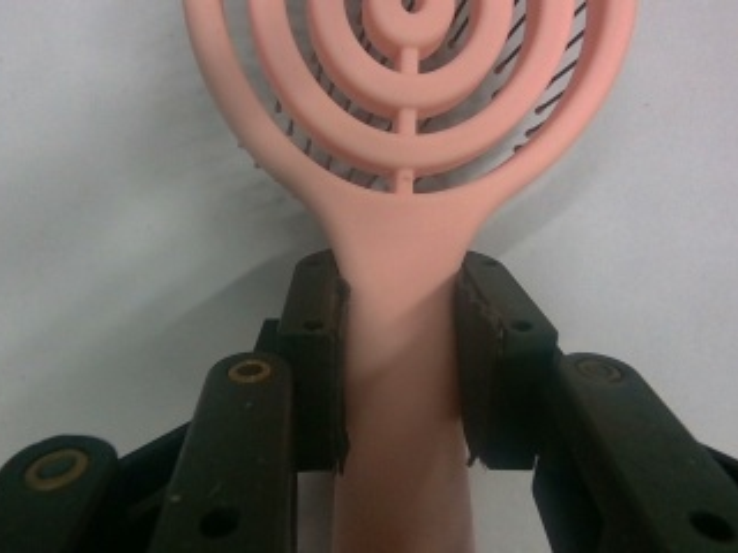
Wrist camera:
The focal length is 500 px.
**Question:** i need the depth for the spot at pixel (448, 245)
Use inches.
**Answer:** 3.1 inches or so.

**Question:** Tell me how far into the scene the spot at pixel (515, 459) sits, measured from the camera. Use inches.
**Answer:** 2.9 inches or so.

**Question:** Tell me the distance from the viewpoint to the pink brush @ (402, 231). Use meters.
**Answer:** I'd say 0.077 meters.

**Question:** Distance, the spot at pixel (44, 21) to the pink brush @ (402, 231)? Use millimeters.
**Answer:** Somewhere around 99 millimeters.

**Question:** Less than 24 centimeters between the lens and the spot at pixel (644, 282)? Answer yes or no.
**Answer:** Yes.

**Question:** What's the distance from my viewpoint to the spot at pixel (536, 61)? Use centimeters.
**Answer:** It's 7.6 centimeters away.

